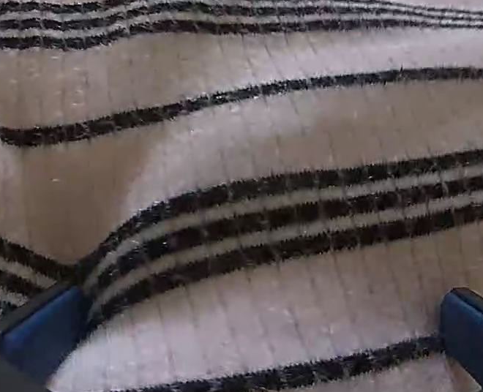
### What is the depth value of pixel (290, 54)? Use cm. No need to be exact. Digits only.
18

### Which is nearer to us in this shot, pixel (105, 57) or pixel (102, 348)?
pixel (102, 348)

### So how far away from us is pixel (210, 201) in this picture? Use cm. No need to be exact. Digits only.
15

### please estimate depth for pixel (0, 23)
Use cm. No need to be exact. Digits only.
17

